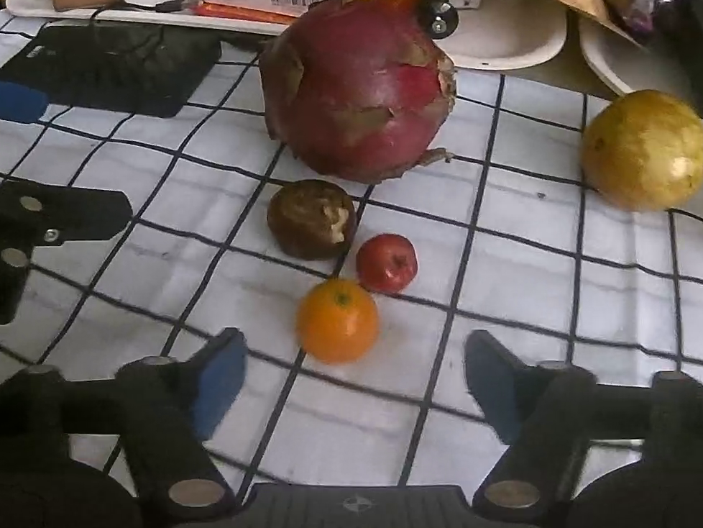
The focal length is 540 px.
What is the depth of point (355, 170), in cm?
20.8
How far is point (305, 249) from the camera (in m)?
0.203
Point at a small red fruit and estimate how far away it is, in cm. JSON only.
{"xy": [387, 263], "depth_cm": 19.0}
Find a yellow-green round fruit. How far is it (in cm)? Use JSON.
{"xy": [645, 149], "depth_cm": 19.2}
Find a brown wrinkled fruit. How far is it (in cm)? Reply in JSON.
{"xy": [311, 220], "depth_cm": 20.1}
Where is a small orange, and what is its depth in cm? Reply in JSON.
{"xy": [338, 321], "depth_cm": 16.5}
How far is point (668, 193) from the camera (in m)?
0.194
